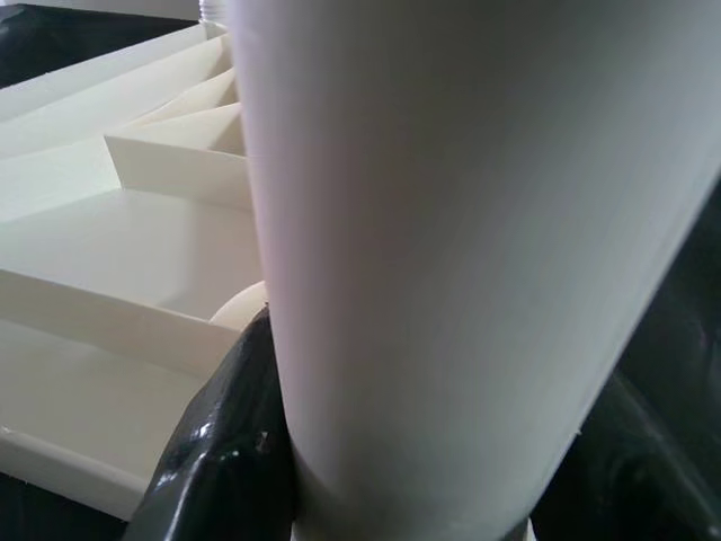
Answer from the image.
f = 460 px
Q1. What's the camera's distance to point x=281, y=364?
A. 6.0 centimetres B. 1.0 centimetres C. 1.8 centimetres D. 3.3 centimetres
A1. A.

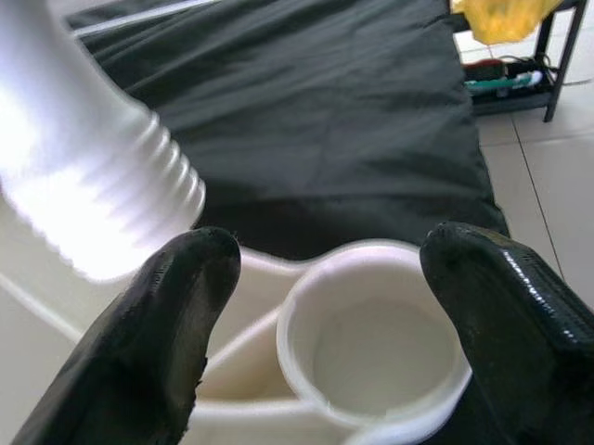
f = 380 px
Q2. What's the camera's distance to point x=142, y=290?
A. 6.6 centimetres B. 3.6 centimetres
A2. A.

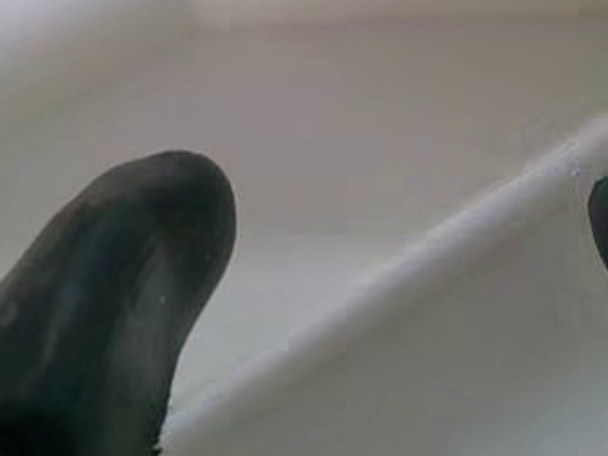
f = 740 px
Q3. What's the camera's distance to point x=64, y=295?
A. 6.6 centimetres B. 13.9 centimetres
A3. A.

